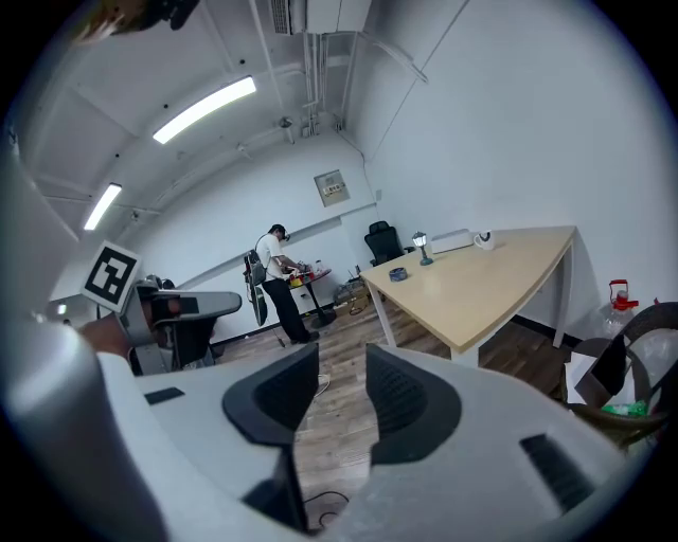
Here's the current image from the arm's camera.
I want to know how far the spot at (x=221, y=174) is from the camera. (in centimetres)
228.0 centimetres
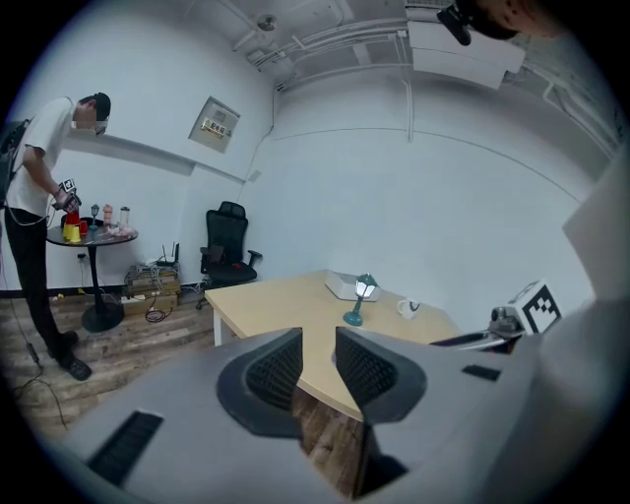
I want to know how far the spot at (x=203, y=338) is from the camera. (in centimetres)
94.3 centimetres
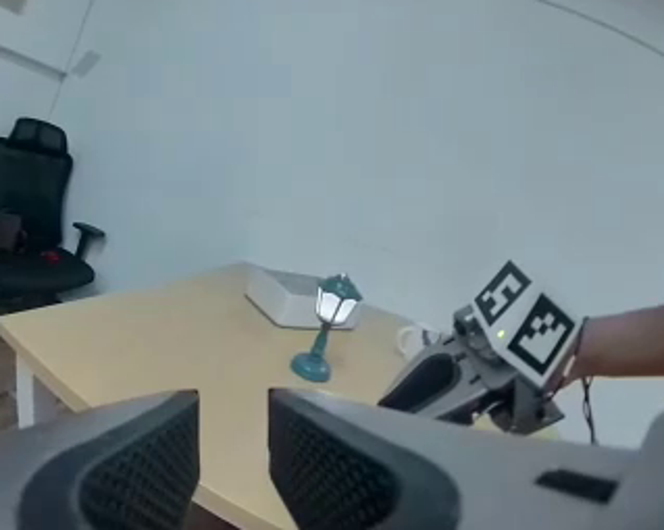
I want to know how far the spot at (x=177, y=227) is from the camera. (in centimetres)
128.0 centimetres
